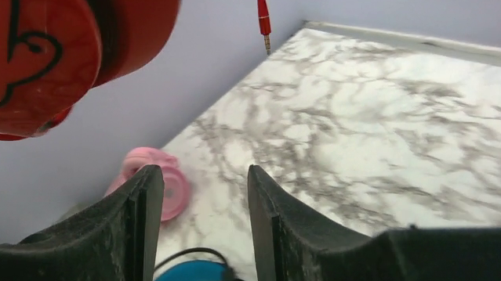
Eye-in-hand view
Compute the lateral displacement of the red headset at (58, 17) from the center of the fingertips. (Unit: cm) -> left by 2.6
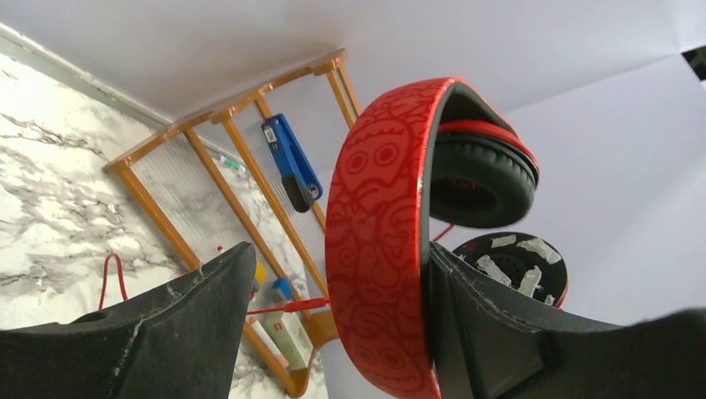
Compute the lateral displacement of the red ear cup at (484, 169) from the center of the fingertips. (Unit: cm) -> right by 6.9
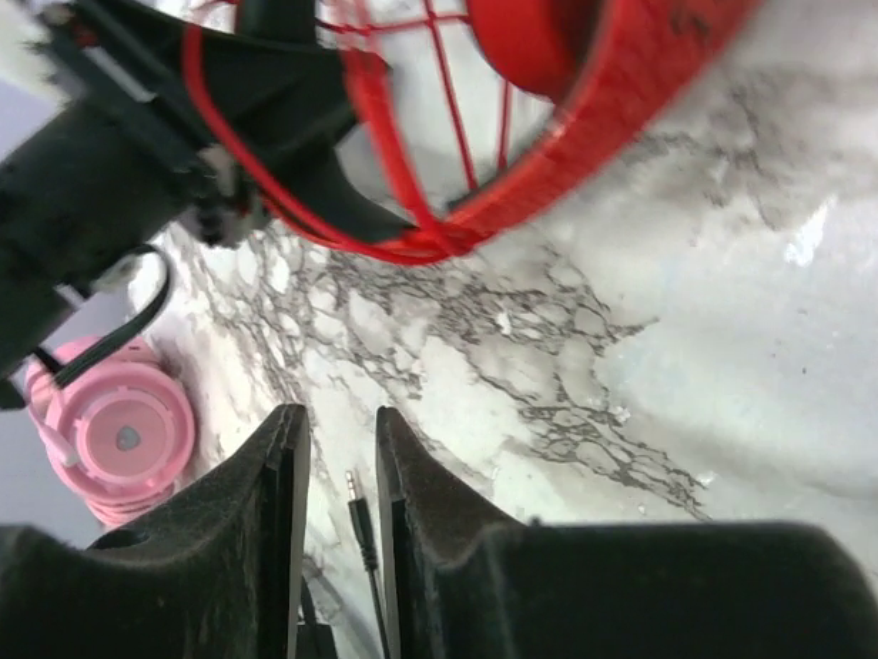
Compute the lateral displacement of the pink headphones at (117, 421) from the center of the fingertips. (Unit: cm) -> left by 16.6
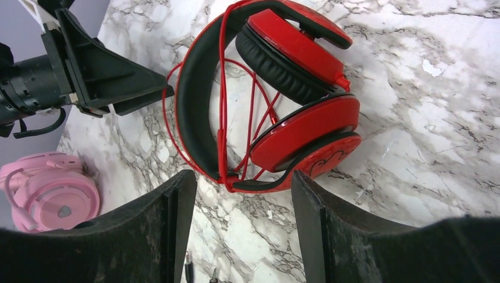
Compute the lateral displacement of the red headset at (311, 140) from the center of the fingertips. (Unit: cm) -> right by 4.2
